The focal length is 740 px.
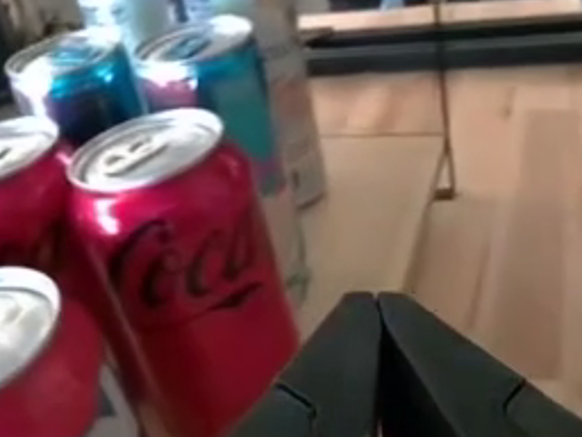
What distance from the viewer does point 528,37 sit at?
2.174 ft

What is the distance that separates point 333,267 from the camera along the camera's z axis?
1.270 feet

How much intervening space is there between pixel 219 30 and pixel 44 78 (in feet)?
0.25

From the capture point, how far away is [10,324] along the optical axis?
0.18 metres

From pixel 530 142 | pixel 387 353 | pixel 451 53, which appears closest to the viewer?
pixel 387 353

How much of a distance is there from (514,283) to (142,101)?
0.757 ft

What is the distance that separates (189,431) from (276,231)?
0.10 meters

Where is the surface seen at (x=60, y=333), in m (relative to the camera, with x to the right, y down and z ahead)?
(-0.057, 0.028, 0.183)

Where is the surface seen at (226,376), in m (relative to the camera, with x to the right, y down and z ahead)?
(-0.023, 0.056, 0.265)

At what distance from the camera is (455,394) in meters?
0.07

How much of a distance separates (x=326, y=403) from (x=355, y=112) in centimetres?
59.0

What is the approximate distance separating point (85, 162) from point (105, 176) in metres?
0.02

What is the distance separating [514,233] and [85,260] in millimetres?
284

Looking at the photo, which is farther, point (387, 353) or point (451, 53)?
point (451, 53)

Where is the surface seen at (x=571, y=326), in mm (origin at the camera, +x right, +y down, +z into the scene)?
(146, 56, 378)

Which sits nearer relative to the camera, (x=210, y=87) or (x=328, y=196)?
(x=210, y=87)

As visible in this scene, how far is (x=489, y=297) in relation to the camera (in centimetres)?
41.0

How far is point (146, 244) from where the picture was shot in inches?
9.28

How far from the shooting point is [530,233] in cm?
45.1

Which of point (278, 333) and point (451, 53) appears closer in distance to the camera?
point (278, 333)

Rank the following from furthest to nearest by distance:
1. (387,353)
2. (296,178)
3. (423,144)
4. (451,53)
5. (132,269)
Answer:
(451,53) > (423,144) > (296,178) > (132,269) > (387,353)

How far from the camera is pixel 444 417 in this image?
2.72 inches

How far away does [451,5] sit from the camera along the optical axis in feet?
2.70
